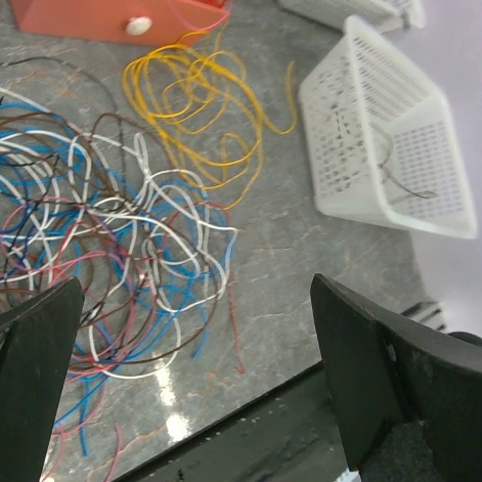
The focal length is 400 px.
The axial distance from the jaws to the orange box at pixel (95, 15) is 10.1 inches.
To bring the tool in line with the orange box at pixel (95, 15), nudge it left.
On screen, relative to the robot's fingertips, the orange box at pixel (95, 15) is higher.
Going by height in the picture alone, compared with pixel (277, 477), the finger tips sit higher.
